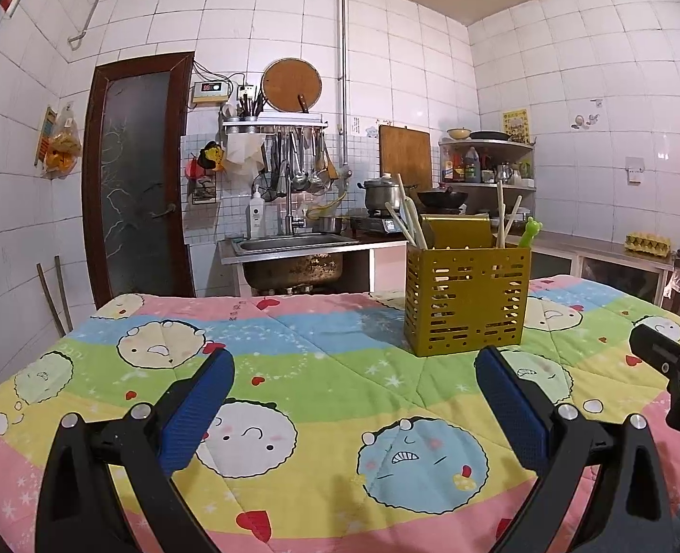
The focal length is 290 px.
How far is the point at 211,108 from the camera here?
1.328m

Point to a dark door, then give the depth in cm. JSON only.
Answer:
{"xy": [132, 178], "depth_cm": 125.7}

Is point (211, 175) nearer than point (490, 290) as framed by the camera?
No

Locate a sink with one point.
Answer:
(291, 242)

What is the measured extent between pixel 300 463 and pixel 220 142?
158.1 centimetres

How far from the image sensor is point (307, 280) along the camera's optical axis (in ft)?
4.103

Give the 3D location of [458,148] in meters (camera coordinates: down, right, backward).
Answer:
(-0.967, 0.892, -1.967)

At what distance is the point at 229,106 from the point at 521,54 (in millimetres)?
2237

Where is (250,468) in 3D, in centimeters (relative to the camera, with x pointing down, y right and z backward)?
(14.1, -6.7, -17.7)

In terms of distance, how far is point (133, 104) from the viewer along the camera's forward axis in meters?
1.138

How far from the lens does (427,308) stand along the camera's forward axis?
1.069 ft

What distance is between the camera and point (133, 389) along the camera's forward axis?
9.54 inches

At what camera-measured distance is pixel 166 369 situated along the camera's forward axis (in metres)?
0.294

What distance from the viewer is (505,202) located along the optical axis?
205.8cm

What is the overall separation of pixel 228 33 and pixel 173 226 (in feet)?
3.980

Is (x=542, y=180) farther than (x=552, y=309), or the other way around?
(x=542, y=180)

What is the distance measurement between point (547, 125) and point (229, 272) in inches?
94.12

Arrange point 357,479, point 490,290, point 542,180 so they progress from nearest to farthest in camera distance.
1. point 357,479
2. point 490,290
3. point 542,180

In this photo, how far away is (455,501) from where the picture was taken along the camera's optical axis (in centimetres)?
13.8
